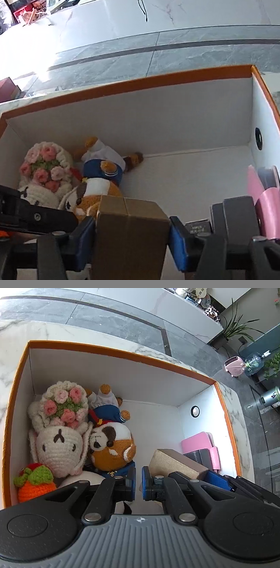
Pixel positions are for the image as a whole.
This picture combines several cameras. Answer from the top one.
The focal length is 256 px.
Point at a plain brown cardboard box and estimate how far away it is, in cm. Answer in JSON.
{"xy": [129, 236], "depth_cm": 11.7}
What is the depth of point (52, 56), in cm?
169.6
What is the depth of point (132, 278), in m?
0.120
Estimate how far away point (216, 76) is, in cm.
22.1
